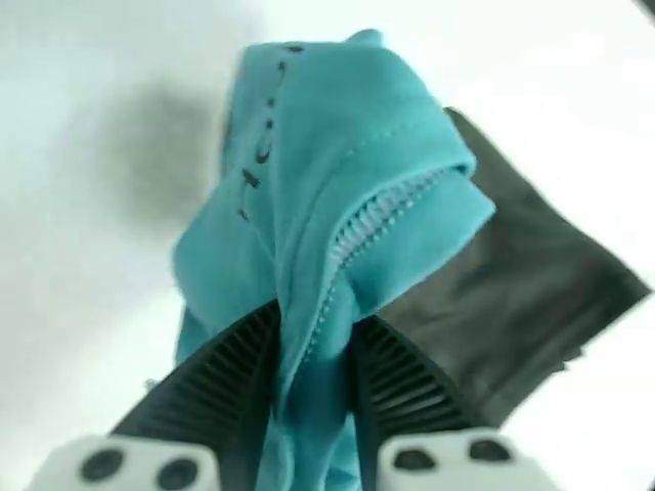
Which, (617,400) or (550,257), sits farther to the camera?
(617,400)

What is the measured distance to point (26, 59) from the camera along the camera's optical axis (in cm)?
23.5

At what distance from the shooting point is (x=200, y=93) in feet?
0.860

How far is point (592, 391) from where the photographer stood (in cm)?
36.6

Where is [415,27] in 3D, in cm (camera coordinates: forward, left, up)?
(29.8, -4.9, 14.1)

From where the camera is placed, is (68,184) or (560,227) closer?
(68,184)

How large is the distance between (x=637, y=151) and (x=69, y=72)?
15.56 inches

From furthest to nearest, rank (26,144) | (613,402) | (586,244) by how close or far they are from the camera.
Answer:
(613,402) > (586,244) > (26,144)

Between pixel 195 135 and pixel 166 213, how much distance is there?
0.047 metres

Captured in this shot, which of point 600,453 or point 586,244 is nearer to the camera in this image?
point 586,244

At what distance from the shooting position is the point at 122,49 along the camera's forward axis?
248 millimetres

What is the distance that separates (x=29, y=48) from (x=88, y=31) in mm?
30

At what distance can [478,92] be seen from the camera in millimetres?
316

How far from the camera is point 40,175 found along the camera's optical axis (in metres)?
0.242

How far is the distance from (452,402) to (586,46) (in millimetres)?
346

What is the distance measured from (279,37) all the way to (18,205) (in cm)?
16.9

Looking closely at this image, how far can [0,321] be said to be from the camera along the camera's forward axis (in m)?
0.241

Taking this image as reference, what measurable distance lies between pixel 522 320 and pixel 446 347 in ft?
0.169

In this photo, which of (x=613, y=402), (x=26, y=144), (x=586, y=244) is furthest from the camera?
(x=613, y=402)

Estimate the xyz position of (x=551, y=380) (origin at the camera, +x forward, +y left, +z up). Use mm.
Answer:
(350, -161, -101)

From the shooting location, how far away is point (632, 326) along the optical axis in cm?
37.3

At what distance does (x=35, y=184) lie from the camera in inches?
9.50

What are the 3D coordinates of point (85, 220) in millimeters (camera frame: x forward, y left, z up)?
(250, 136, 14)
